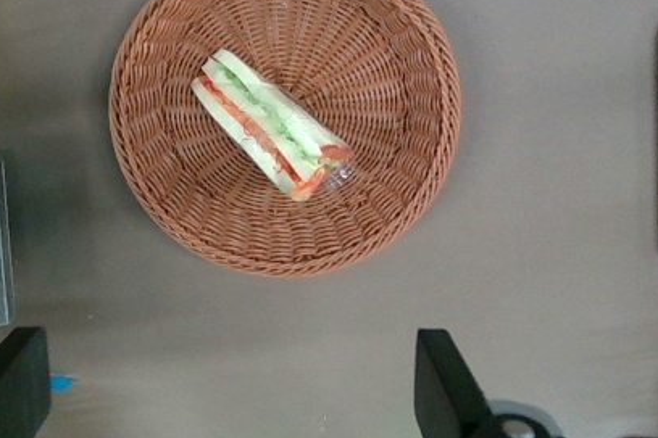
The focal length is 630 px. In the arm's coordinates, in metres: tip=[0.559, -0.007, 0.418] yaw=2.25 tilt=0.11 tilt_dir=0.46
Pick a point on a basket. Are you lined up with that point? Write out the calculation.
Basket: at (408, 179)
Spot straight below the gripper: (275, 86)
Error right in the image ≈ 0.117 m
Error up in the image ≈ -0.089 m
Image right, in the arm's axes = (cos(yaw), sin(yaw)) = (cos(2.25), sin(2.25)) = (-0.628, 0.778)
Image up, in the arm's axes = (-sin(yaw), cos(yaw)) = (-0.778, -0.628)
Move = error right × image right + error up × image up = 0.117 × (-0.628, 0.778) + (-0.089) × (-0.778, -0.628) = (-0.004, 0.147) m
Target = tip + move = (0.559, -0.007) + (-0.004, 0.147) = (0.555, 0.140) m
Distance to move = √((-0.004)² + 0.147²) = 0.147 m
Lined up (within 0.02 m)? 0.147 ≥ 0.02, so no
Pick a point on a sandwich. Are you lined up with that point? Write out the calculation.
Sandwich: at (271, 126)
Spot straight below the gripper: (275, 86)
Error right in the image ≈ -0.002 m
Error up in the image ≈ -0.025 m
Image right, in the arm's axes = (cos(yaw), sin(yaw)) = (cos(2.25), sin(2.25)) = (-0.628, 0.778)
Image up, in the arm's axes = (-sin(yaw), cos(yaw)) = (-0.778, -0.628)
Move = error right × image right + error up × image up = -0.002 × (-0.628, 0.778) + (-0.025) × (-0.778, -0.628) = (0.021, 0.014) m
Target = tip + move = (0.559, -0.007) + (0.021, 0.014) = (0.580, 0.007) m
Distance to move = √(0.021² + 0.014²) = 0.025 m
Lined up (within 0.02 m)? 0.025 ≥ 0.02, so no
